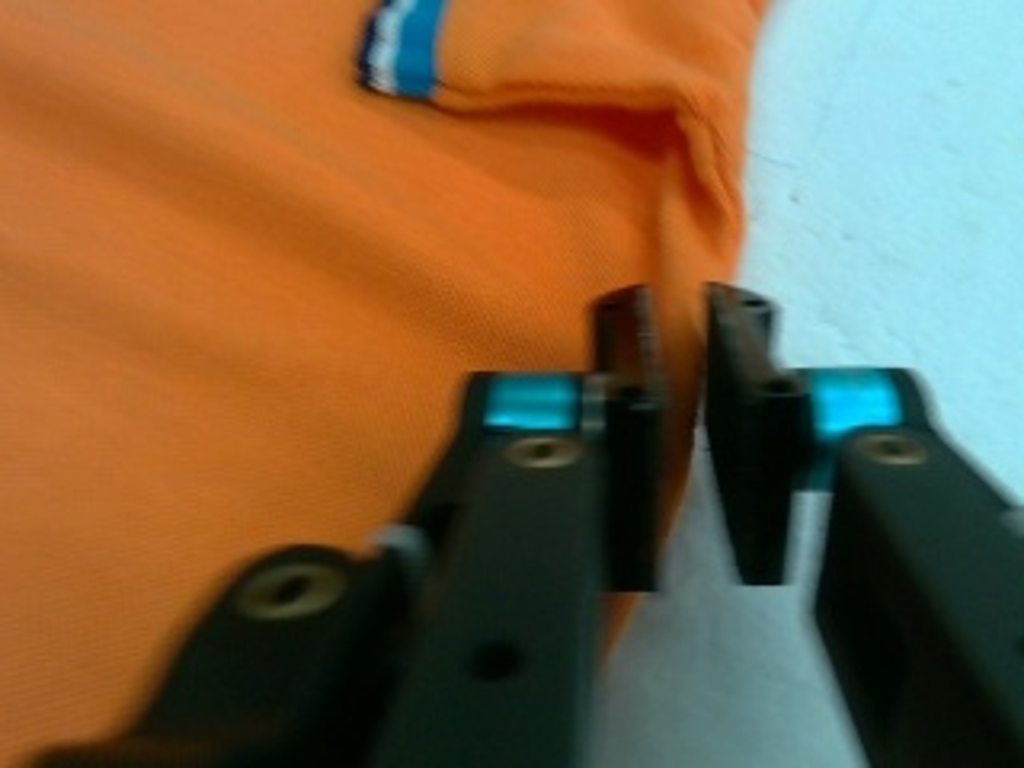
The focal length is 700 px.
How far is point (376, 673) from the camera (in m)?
0.057
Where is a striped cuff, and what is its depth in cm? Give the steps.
Position in the image: (398, 59)
Endpoints: (364, 42), (434, 50)
Span in pixels = √((434 - 364)² + (50 - 42)²) = 70 px
Real span ≈ 1.4 cm
Depth = focal length × real span / span in pixels = 700 × 1.4 / 70 = 14.0 cm
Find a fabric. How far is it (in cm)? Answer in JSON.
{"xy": [260, 244], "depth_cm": 11.8}
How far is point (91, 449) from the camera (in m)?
0.102
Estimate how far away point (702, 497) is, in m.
0.100
